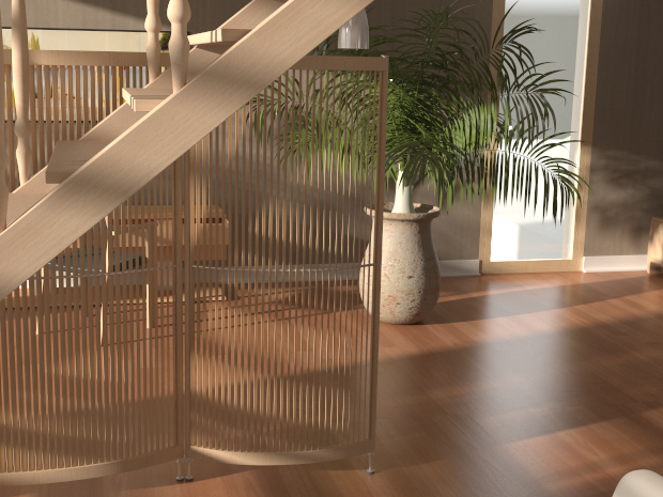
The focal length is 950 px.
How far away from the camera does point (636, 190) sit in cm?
768

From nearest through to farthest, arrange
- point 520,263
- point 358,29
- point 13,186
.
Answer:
point 13,186, point 358,29, point 520,263

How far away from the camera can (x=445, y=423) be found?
437 centimetres

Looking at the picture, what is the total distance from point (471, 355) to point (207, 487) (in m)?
2.19

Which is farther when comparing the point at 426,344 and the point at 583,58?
the point at 583,58

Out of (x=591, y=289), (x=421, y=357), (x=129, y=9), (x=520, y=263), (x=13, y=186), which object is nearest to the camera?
(x=13, y=186)

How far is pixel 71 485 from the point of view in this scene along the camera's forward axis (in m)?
3.62

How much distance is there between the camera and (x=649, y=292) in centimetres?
704

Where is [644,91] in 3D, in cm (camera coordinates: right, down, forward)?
(246, -124, 752)

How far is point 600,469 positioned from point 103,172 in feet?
8.58

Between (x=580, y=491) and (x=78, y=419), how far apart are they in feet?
6.35

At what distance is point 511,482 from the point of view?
3.78m

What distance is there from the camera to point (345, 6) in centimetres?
225

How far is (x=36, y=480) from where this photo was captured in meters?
3.40

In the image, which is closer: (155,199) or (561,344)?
(155,199)

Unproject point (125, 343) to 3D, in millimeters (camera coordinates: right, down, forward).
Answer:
(-752, 348, 3447)

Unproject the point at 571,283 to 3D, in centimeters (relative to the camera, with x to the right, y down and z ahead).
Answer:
(182, 27, 725)

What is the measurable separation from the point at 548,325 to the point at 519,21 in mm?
2458

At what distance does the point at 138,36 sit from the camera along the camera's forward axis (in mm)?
6495

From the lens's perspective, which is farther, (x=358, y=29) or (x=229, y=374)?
(x=358, y=29)

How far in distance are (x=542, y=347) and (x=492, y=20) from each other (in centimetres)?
274

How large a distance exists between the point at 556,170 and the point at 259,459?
313cm

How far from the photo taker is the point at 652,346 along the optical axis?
5.67 metres
